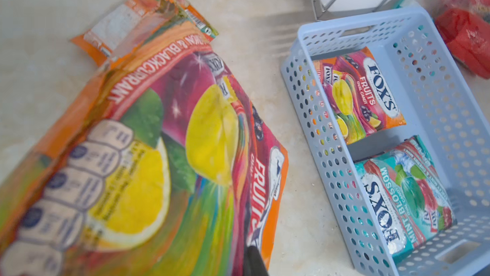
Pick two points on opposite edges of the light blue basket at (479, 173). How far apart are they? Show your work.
Physical size ≈ 26.0 cm
Opposite edges: (325, 188), (477, 104)
Size in the image = sqrt((477 - 325)^2 + (188 - 104)^2) = 174 px
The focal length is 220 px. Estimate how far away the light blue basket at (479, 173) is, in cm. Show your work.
Distance from the camera = focal length * physical size / size in the image = 220 * 26.0 / 174 = 32.9 cm
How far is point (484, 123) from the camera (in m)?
0.33
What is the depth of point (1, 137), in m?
0.27
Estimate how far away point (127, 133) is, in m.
0.07
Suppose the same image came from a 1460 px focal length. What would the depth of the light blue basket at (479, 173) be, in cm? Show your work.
Distance from the camera = focal length * physical size / size in the image = 1460 * 26.0 / 174 = 218.2 cm
